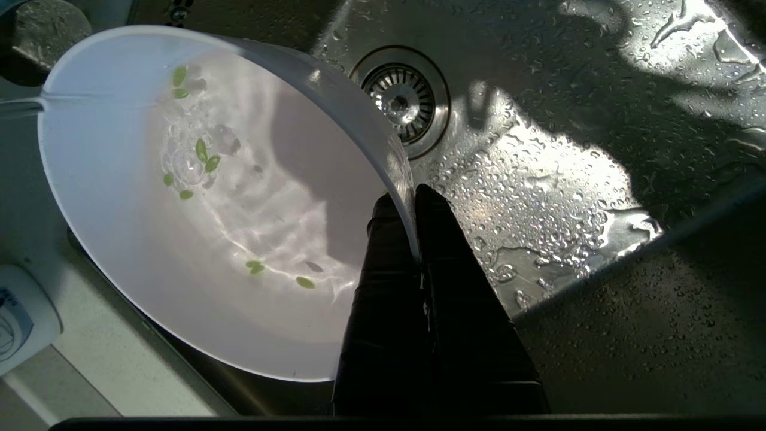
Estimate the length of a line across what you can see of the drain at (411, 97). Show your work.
Real size ≈ 10.5 cm
Opposite edges: (377, 50), (440, 138)
Size in the image = sqrt((440 - 377)^2 + (138 - 50)^2) = 108 px
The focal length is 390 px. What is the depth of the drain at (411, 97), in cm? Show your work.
Distance = focal length * real size / size in the image = 390 * 10.5 / 108 = 37.9 cm
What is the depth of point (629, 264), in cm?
36.2
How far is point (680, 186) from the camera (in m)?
0.329
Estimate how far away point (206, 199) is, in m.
0.169
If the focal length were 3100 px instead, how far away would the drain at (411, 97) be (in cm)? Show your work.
Distance = focal length * real size / size in the image = 3100 * 10.5 / 108 = 301.4 cm
